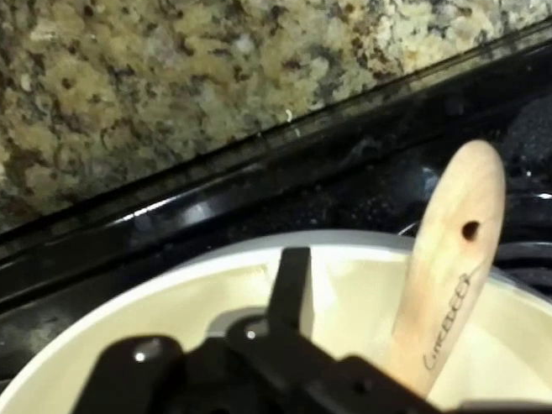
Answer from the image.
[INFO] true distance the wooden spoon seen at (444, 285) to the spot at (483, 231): 0.02 m.
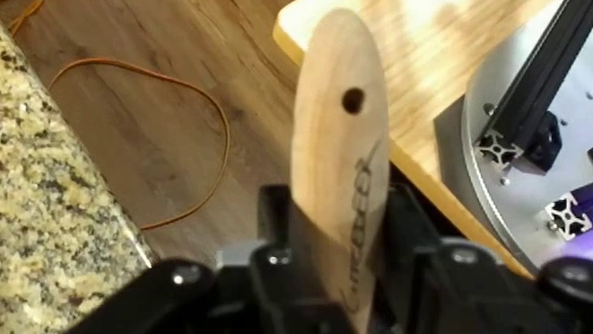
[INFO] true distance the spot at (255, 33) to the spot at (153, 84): 0.31 m.
